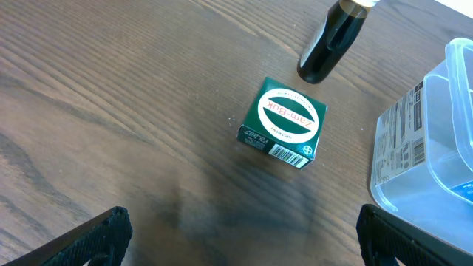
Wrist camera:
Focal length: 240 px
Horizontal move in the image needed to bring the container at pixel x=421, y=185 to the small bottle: left.
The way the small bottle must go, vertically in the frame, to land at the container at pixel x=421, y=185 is down.
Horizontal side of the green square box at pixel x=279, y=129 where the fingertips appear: left
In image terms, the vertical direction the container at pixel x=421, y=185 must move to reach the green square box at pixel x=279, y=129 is up.
